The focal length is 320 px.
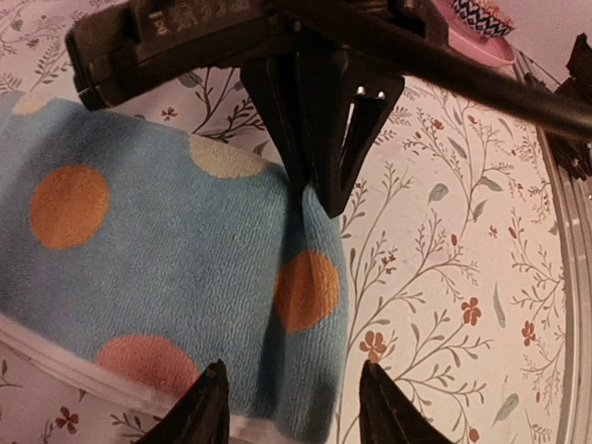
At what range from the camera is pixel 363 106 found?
143 millimetres

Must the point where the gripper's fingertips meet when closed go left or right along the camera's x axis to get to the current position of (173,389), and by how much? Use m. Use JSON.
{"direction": "left", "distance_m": 0.048}

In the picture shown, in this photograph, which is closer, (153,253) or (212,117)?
(153,253)

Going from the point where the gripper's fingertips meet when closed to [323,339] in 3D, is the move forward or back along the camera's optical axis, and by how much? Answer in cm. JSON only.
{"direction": "forward", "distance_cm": 1.9}

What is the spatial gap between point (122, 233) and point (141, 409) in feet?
0.26

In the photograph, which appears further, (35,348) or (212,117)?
(212,117)

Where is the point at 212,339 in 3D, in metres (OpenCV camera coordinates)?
(-0.033, 0.050, 0.119)

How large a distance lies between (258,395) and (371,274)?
0.282 ft

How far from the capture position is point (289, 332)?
12.2cm

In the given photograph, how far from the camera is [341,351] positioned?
0.11 meters

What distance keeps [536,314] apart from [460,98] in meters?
0.21

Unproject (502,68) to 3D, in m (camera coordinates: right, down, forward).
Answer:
(0.303, -0.216, 0.353)

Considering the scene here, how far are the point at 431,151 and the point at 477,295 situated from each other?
0.11 m

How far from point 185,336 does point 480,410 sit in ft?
0.56

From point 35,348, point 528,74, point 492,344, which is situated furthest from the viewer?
point 528,74

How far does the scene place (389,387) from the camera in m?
0.07

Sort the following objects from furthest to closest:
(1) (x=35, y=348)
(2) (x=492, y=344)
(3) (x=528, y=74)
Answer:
(3) (x=528, y=74) → (2) (x=492, y=344) → (1) (x=35, y=348)

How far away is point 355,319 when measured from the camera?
151 millimetres

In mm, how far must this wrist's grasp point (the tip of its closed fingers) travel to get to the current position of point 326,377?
19

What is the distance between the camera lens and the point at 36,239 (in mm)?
114

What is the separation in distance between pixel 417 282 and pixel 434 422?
0.08m

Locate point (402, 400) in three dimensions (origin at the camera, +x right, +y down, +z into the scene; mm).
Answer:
(28, 46, 68)

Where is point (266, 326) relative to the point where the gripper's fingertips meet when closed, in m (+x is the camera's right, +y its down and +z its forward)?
(-0.011, -0.007, 0.033)

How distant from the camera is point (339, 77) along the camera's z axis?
103 millimetres

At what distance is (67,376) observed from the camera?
0.10 metres

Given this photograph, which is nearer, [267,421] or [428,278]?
[267,421]

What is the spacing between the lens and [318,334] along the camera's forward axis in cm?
11.3
